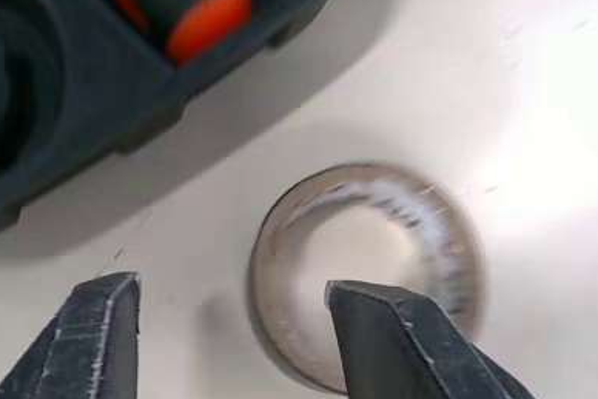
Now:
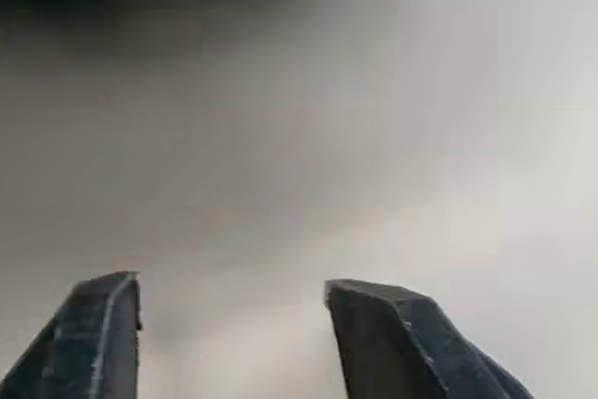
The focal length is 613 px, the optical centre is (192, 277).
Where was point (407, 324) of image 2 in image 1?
on the gripper
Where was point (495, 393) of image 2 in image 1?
on the gripper
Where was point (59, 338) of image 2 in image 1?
on the gripper
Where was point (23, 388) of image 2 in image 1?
on the gripper
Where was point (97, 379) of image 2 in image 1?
on the gripper
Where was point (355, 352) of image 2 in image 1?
on the gripper
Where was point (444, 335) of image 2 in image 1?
on the gripper
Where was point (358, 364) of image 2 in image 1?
on the gripper
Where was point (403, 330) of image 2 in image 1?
on the gripper
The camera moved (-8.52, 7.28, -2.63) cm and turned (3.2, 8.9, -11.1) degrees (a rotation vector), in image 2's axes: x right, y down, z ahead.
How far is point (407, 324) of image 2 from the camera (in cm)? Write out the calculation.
In image 1: it moves with the camera, so can't triangulate
Estimated depth: about 7.6 cm
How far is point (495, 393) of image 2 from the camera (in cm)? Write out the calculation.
In image 1: it moves with the camera, so can't triangulate
Estimated depth: about 6.7 cm
